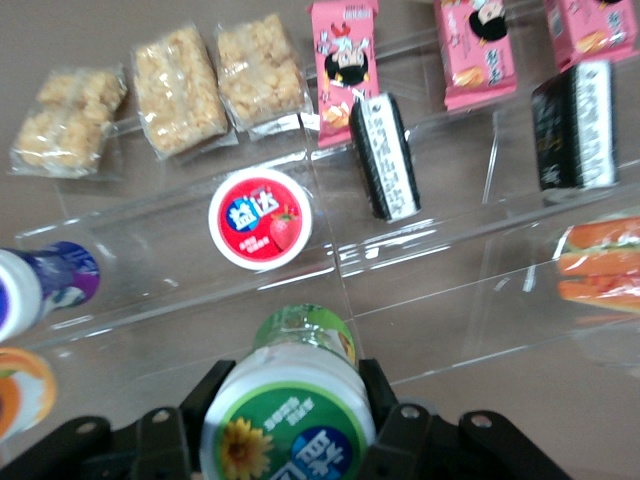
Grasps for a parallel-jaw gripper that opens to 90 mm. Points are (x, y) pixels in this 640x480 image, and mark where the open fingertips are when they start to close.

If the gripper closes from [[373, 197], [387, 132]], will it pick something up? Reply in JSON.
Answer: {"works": false, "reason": "too_narrow"}

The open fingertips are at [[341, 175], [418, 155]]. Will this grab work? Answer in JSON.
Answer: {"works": true}

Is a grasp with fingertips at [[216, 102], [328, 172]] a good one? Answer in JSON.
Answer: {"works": false, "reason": "slips"}

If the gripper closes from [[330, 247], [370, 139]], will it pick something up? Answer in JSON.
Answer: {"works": false, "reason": "slips"}

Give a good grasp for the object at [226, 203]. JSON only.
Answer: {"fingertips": [[263, 155], [273, 282]]}

